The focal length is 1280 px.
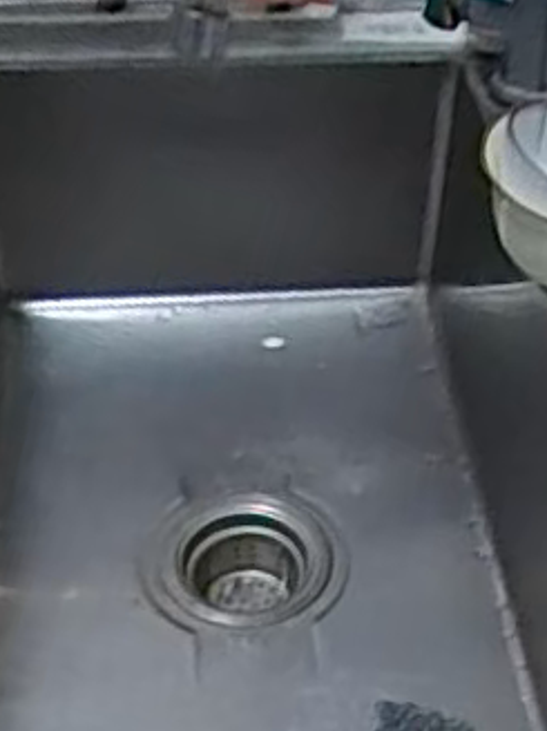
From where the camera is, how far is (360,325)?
99.6 cm

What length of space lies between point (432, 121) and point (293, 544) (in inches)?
14.04

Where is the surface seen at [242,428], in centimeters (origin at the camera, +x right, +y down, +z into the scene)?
(-2.1, 4.4, 90.2)

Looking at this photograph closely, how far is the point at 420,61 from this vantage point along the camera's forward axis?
3.088ft

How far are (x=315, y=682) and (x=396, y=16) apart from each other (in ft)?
1.581

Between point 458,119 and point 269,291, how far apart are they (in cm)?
19.4

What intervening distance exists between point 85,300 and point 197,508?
0.236m

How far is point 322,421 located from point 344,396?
0.037m

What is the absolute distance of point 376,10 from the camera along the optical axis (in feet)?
3.169

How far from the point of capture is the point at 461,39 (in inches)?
34.81

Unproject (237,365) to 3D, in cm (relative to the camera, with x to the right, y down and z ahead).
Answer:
(-2.6, 0.1, 96.5)

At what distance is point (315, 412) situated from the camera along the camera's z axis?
906mm

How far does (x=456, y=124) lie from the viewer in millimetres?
986

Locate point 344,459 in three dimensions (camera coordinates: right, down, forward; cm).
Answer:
(4.9, 6.4, 87.6)

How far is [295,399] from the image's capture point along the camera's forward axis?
0.923 m

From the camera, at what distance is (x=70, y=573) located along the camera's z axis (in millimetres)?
841

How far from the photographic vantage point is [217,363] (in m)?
0.969
